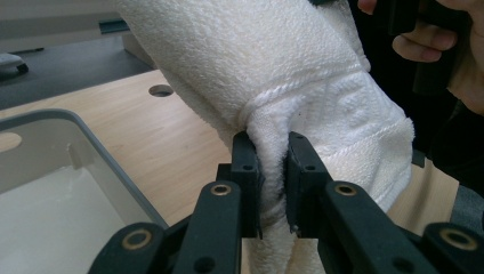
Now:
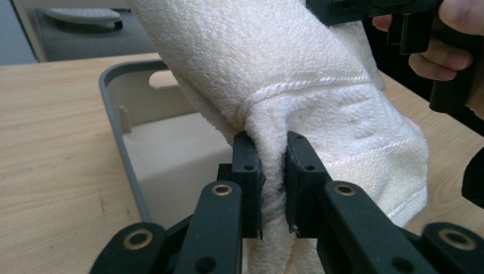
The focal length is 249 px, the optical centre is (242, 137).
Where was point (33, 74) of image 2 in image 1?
out of view
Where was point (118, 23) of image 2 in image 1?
[21, 66]
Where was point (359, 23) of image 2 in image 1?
moved
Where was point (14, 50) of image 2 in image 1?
out of view
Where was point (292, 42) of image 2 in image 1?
moved
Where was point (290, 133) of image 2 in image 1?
moved
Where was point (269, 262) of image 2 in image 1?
moved
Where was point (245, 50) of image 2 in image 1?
moved
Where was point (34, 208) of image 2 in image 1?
out of view
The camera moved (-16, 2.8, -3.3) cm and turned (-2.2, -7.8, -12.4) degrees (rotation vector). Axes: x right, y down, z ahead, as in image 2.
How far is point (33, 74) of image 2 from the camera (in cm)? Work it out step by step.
Match in image 1: out of view, so can't triangulate
Estimated depth ≈ 36.1 cm
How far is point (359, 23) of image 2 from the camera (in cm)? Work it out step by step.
Match in image 1: it moved, so can't triangulate
Estimated depth ≈ 19.2 cm
